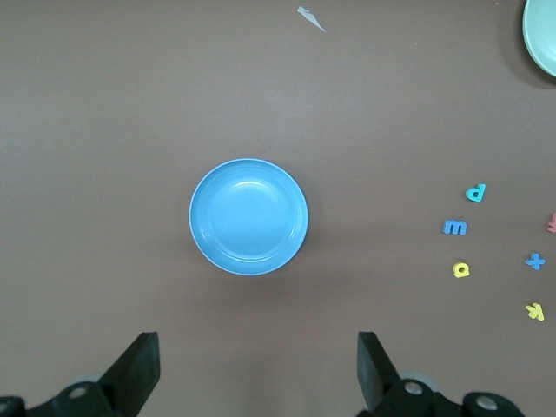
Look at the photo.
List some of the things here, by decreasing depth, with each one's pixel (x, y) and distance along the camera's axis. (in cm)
yellow letter: [460, 269]; 59.3 cm
blue plus sign: [535, 261]; 58.6 cm
blue letter m: [453, 227]; 58.1 cm
blue plate: [248, 216]; 58.0 cm
cyan letter d: [475, 195]; 57.4 cm

